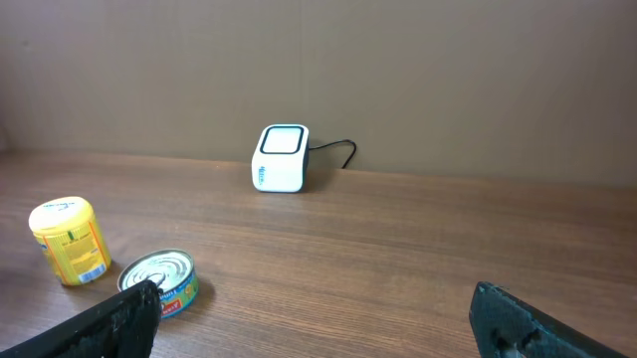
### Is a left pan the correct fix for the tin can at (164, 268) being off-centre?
yes

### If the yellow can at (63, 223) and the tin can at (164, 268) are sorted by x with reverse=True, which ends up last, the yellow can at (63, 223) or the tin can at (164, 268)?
the yellow can

